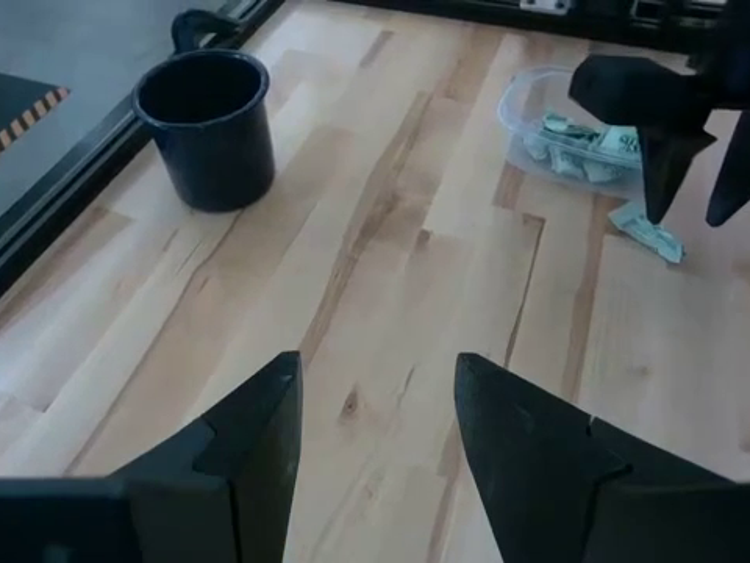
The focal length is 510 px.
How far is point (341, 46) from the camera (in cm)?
55.5
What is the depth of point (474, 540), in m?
0.265
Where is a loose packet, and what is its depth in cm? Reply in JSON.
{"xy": [647, 232], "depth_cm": 37.3}
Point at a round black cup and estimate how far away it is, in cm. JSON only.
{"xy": [205, 127], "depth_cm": 34.9}
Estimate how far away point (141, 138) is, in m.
0.467
